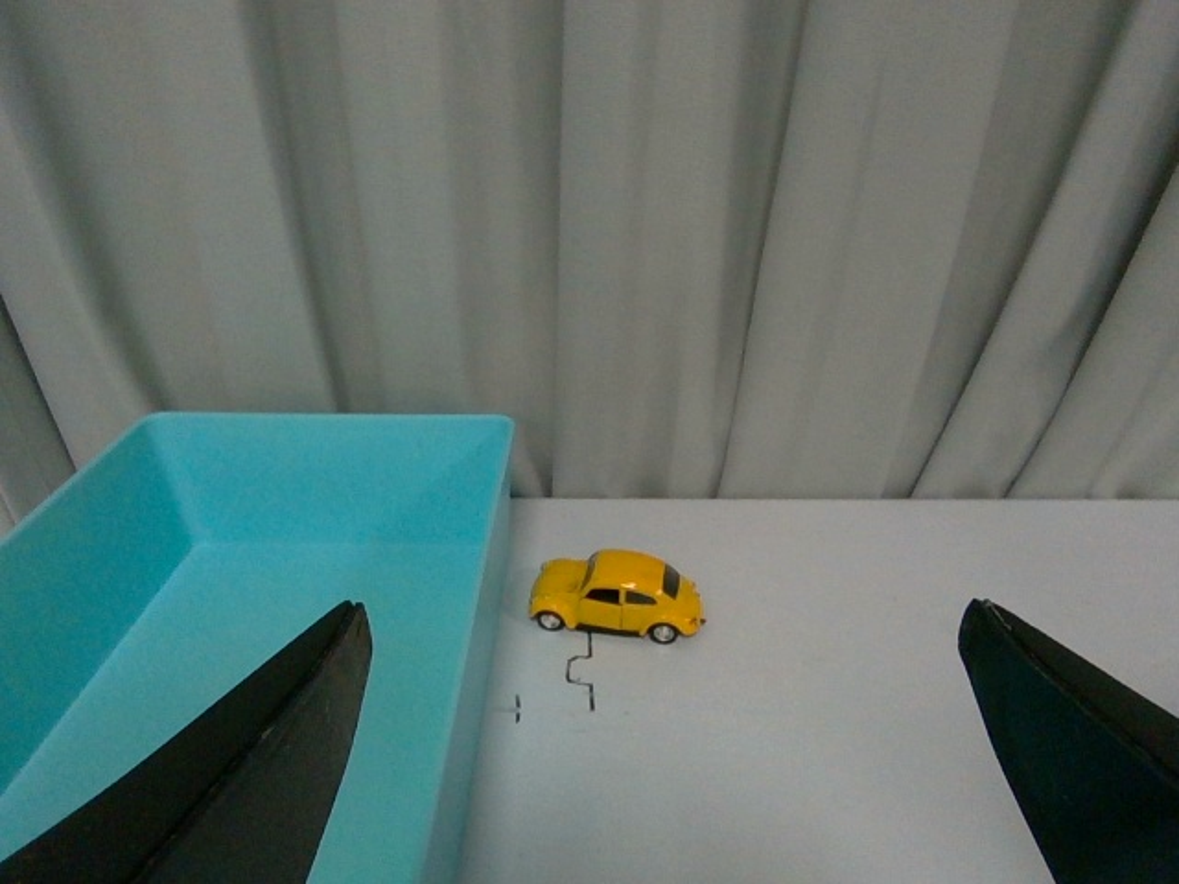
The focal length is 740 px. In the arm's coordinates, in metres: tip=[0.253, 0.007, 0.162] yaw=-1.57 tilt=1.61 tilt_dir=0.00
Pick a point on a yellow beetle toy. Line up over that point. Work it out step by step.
Yellow beetle toy: at (616, 597)
Where the gripper would land: below the picture
Gap right in the picture ≈ 0.013 m
Gap up in the picture ≈ 0.264 m
Picture right, in the arm's axes = (cos(yaw), sin(yaw)) = (cos(-1.57), sin(-1.57)) = (0.001, -1.000)
Picture up, in the arm's axes = (-sin(yaw), cos(yaw)) = (1.000, 0.001)
Move = gap right × picture right + gap up × picture up = 0.013 × (0.001, -1.000) + 0.264 × (1.000, 0.001) = (0.264, -0.013) m
New position = tip + move = (0.253, 0.007) + (0.264, -0.013) = (0.517, -0.006) m
Distance to move = √(0.264² + (-0.013)²) = 0.264 m
Lined up before the move (within 0.02 m)? 0.264 ≥ 0.02, so no
